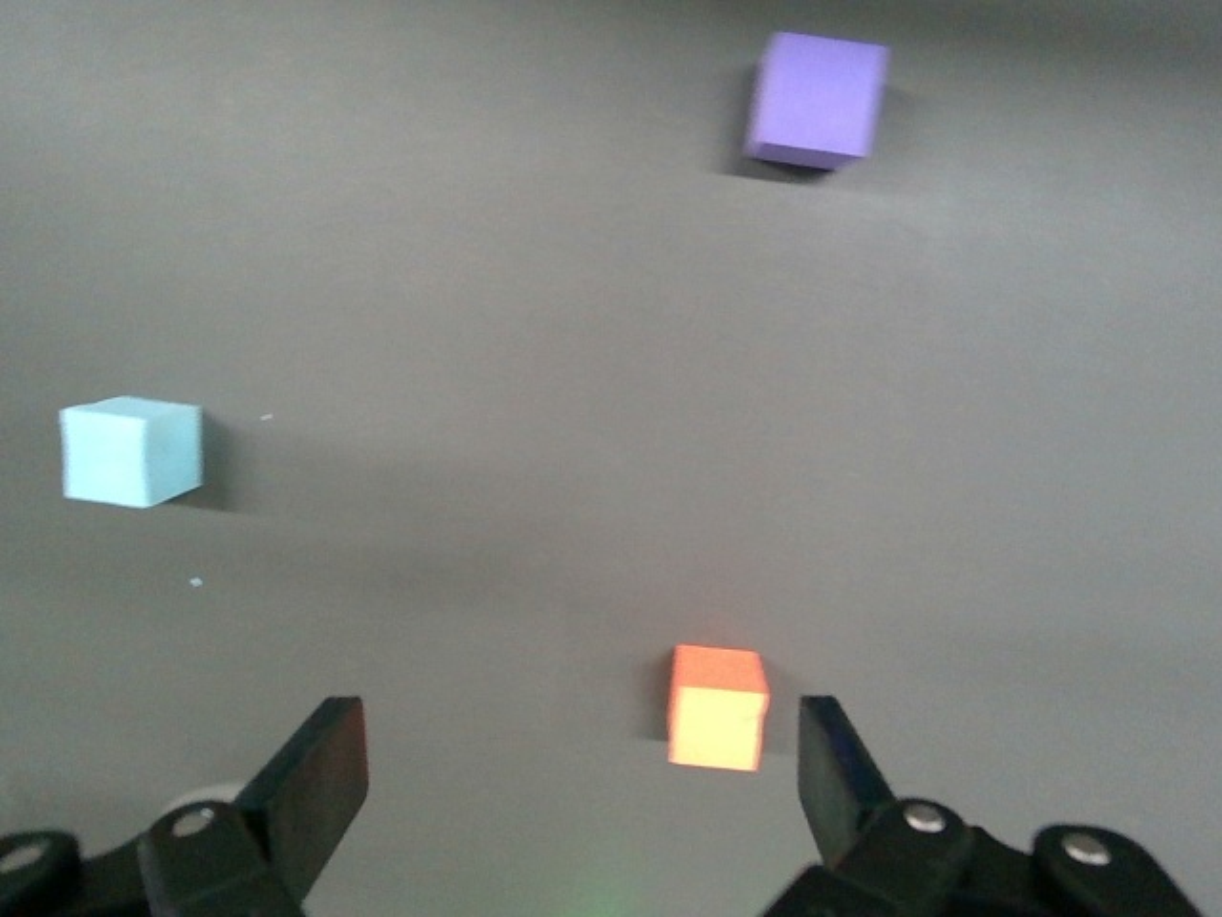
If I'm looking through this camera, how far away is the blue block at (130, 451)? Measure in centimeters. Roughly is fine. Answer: Roughly 49 cm.
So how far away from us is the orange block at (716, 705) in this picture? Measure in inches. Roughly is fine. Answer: Roughly 21 in.
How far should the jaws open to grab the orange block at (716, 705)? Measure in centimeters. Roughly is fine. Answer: Roughly 7 cm.
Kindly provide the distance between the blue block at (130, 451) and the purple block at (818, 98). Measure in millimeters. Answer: Roughly 493 mm.
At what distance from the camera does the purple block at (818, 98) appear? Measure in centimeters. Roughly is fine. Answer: Roughly 43 cm.
